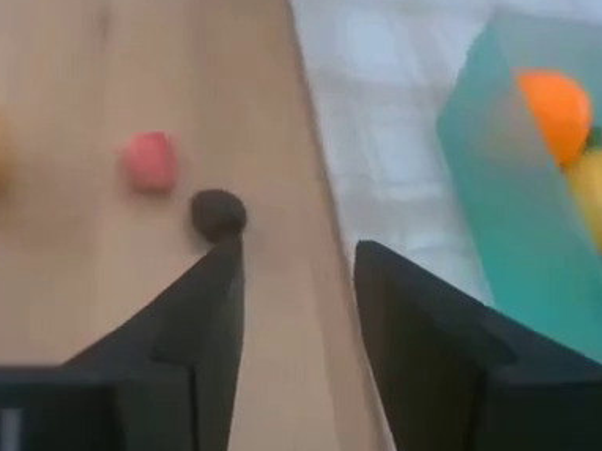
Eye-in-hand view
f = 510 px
Say the move that gets the fingers lined up with the orange at column 557, row 96. Use a full sentence.
Answer:
The alignment correction needed for the orange at column 557, row 96 in the tool frame is 5.4 inches to the right and 0.3 inches up.
Give the along-axis distance from the fingertip plane to the orange at column 557, row 96. Use a full sentence.
Answer:
In the gripper's forward direction, the gap from the tips to the orange at column 557, row 96 measures 5.9 inches.
